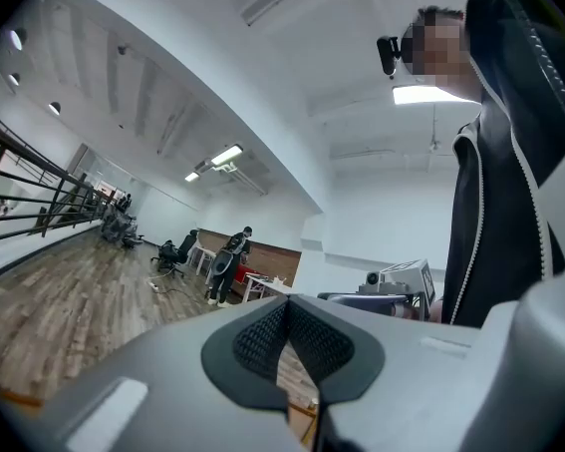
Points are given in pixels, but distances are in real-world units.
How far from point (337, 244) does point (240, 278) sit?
172.8cm

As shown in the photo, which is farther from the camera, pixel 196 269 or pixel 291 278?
pixel 196 269

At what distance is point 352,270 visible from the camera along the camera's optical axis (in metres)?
2.095

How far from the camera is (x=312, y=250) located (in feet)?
8.215

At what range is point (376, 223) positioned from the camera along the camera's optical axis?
6.698ft

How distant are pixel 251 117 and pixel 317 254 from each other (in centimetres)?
212.5

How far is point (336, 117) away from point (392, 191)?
1434 millimetres

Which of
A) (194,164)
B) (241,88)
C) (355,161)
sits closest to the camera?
(241,88)

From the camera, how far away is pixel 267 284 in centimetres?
209.3

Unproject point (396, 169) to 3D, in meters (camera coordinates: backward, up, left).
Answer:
(-2.106, 0.978, -1.953)

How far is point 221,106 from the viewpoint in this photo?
40.69 inches

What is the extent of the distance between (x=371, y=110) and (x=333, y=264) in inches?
92.46

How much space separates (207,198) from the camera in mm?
5652

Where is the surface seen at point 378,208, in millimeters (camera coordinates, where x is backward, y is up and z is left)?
(-2097, 280, -1500)

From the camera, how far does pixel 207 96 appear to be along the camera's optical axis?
0.946 meters

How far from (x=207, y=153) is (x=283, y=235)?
3324mm

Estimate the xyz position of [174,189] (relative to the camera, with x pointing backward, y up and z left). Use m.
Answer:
(-4.751, 1.342, 3.955)

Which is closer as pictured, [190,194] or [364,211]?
[364,211]

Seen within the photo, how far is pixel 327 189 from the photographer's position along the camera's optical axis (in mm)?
2492

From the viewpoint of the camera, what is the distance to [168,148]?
4.061 m

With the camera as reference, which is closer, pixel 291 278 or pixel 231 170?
pixel 291 278

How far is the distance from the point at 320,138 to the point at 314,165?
0.563 m

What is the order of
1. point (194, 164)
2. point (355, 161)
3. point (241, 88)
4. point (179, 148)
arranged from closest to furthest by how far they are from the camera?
point (241, 88), point (355, 161), point (179, 148), point (194, 164)
